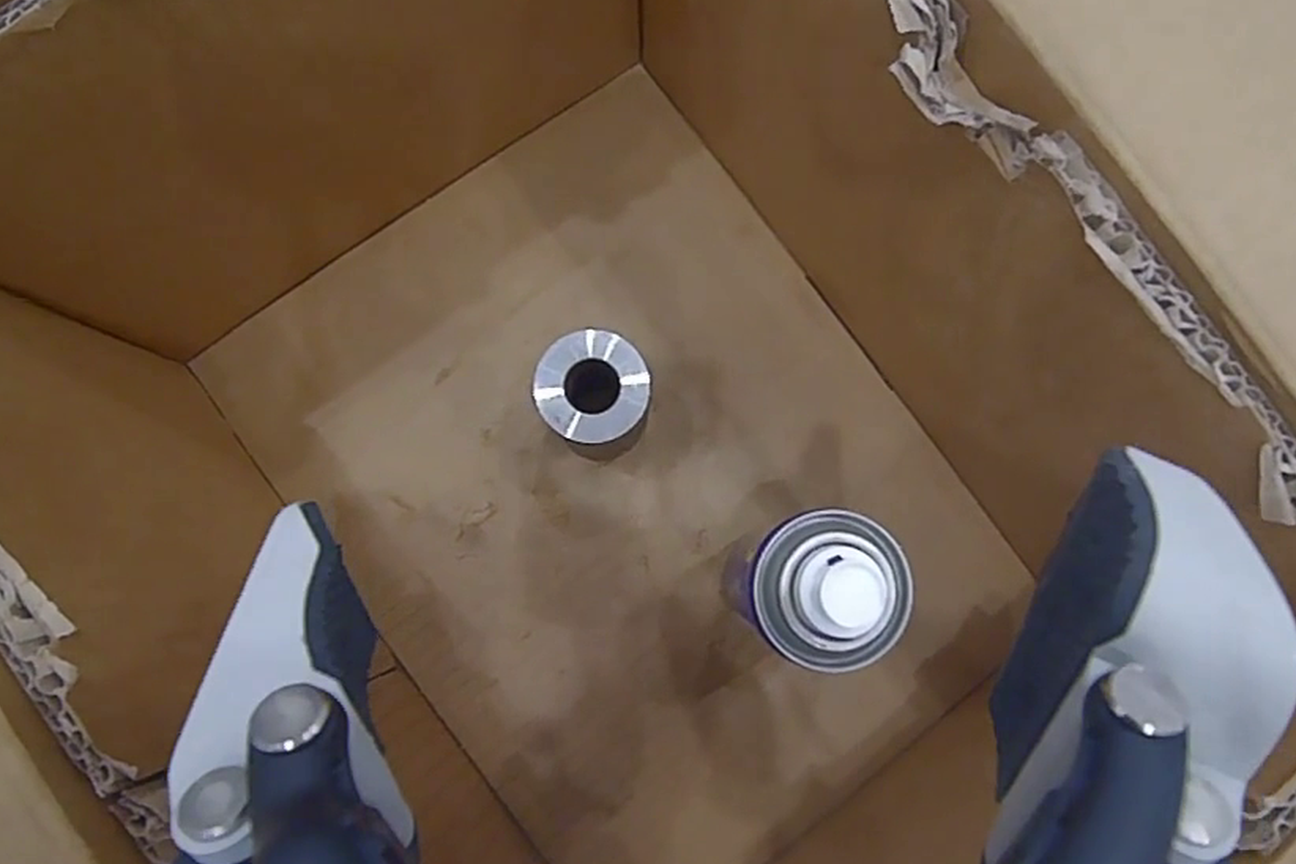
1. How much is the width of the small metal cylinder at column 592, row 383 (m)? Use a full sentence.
In reality, the small metal cylinder at column 592, row 383 is 0.042 m wide.
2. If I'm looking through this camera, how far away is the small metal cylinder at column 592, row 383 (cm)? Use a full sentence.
From the viewpoint of this photo, the small metal cylinder at column 592, row 383 is 26.3 cm away.
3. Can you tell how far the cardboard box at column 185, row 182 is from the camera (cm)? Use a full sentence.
In this image, the depth of the cardboard box at column 185, row 182 is roughly 21.2 cm.
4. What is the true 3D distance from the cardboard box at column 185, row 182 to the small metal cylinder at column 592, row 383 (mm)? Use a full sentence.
Measured point to point, the cardboard box at column 185, row 182 and the small metal cylinder at column 592, row 383 are 133 mm apart.
